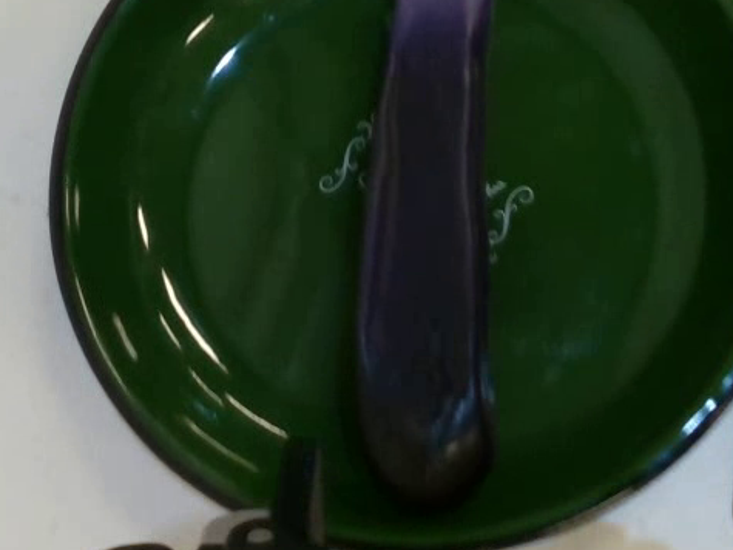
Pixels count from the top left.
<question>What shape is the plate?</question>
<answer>Round</answer>
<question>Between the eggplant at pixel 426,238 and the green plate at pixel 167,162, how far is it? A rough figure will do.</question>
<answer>They're about 101 millimeters apart.</answer>
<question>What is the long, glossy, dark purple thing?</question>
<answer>It looks like an eggplant, possibly a toy one.</answer>
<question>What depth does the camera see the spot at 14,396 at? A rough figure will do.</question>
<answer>Roughly 312 millimeters from the viewpoint.</answer>
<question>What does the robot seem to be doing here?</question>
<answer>Picking up or placing food</answer>
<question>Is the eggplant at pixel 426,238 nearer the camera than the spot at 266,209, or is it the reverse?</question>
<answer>The eggplant at pixel 426,238.</answer>
